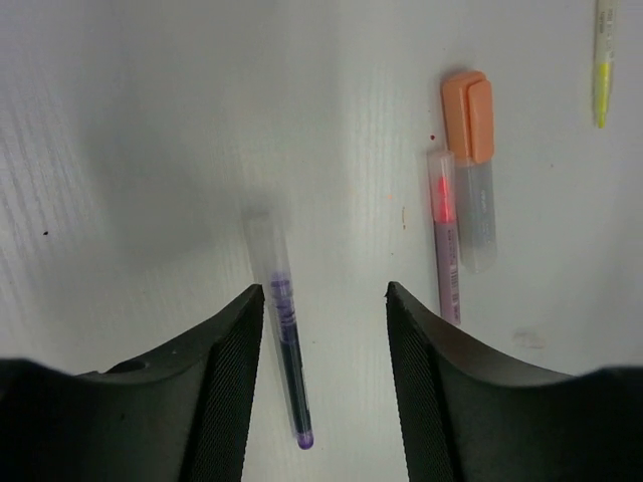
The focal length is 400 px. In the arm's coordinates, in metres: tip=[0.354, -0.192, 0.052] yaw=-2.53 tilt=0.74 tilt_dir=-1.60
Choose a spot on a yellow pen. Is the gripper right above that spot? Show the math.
Yellow pen: at (604, 25)
Going straight down, the gripper lands at: (278, 257)
Error right in the image ≈ 0.220 m
Error up in the image ≈ 0.117 m
Image right, in the arm's axes = (cos(yaw), sin(yaw)) = (cos(-2.53), sin(-2.53)) = (-0.819, -0.574)
Image up, in the arm's axes = (-sin(yaw), cos(yaw)) = (0.574, -0.819)
Move = error right · image right + error up · image up = 0.220 · (-0.819, -0.574) + 0.117 · (0.574, -0.819) = (-0.113, -0.222) m
New position = tip + move = (0.354, -0.192) + (-0.113, -0.222) = (0.241, -0.414) m
Length of the move = √((-0.113)² + (-0.222)²) = 0.249 m
Lined up (within 0.02 m)? 0.249 ≥ 0.02, so no
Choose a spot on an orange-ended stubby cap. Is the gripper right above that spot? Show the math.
Orange-ended stubby cap: at (467, 100)
Going straight down, the gripper lands at: (278, 257)
Error right in the image ≈ 0.097 m
Error up in the image ≈ 0.071 m
Image right, in the arm's axes = (cos(yaw), sin(yaw)) = (cos(-2.53), sin(-2.53)) = (-0.819, -0.574)
Image up, in the arm's axes = (-sin(yaw), cos(yaw)) = (0.574, -0.819)
Move = error right · image right + error up · image up = 0.097 · (-0.819, -0.574) + 0.071 · (0.574, -0.819) = (-0.039, -0.114) m
New position = tip + move = (0.354, -0.192) + (-0.039, -0.114) = (0.315, -0.306) m
Length of the move = √((-0.039)² + (-0.114)²) = 0.120 m
Lined up (within 0.02 m)? 0.120 ≥ 0.02, so no
